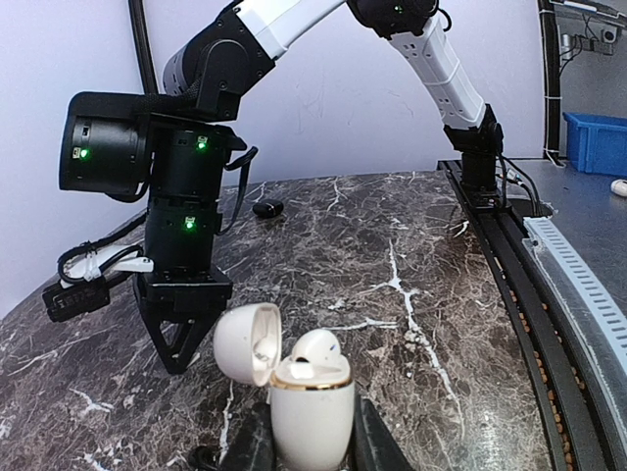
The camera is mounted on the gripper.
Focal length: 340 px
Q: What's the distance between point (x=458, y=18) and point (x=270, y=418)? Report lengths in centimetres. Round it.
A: approximately 81cm
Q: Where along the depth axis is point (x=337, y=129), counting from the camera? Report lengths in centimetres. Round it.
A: approximately 77cm
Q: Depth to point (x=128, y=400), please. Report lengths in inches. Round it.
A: approximately 10in
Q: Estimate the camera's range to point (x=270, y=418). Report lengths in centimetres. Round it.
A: approximately 8cm
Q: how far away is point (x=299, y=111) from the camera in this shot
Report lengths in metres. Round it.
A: approximately 0.77m
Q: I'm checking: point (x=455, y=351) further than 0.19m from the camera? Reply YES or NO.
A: YES
